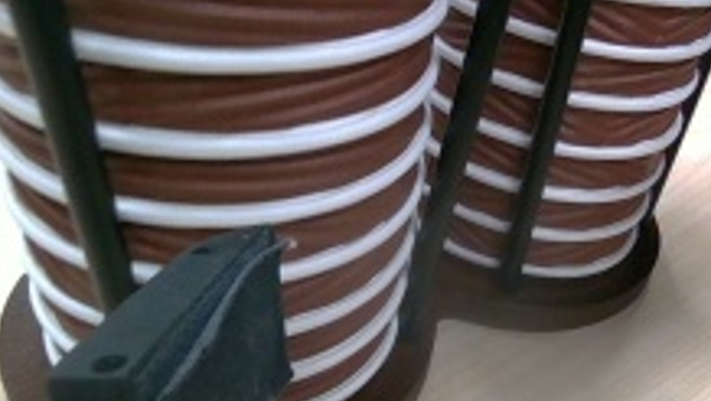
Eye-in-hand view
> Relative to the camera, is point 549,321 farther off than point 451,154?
Yes.
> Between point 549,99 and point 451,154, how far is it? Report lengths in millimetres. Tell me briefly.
The segment joining point 451,154 and point 549,99 has a length of 32 millimeters.
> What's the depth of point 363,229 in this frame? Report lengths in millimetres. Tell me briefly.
The camera sees point 363,229 at a depth of 140 millimeters.
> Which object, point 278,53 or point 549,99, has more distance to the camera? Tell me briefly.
Between point 278,53 and point 549,99, the more distant from the lens is point 549,99.
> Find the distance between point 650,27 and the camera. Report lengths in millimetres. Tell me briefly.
Seen from the camera, point 650,27 lies at a depth of 161 millimeters.
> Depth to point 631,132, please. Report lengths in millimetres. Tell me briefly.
Seen from the camera, point 631,132 lies at a depth of 179 millimeters.
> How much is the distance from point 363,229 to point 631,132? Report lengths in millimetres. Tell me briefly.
Point 363,229 and point 631,132 are 85 millimeters apart.
